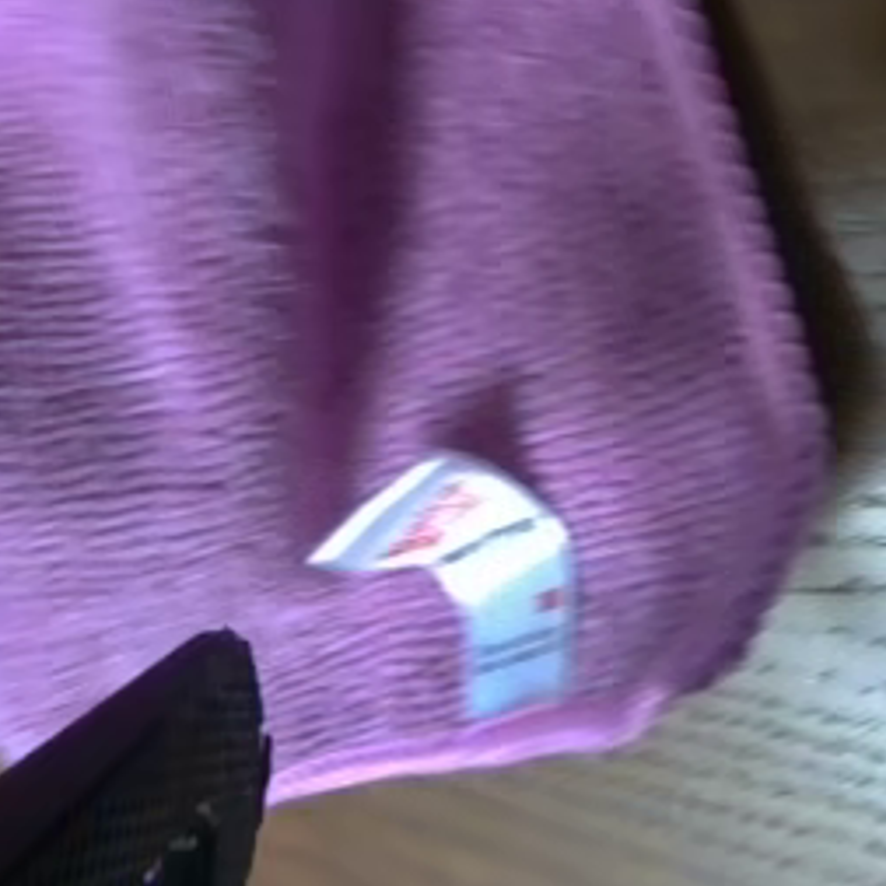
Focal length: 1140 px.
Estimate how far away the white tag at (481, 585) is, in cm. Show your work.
Actual size ≈ 2.9 cm
Edges: (383, 491), (570, 670)
Apparent size = √((570 − 383)² + (670 − 491)²) = 259 px
Distance = focal length × actual size / apparent size = 1140 × 2.9 / 259 = 12.8 cm
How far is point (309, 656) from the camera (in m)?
0.14
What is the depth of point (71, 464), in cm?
12.7
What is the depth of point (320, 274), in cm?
11.9
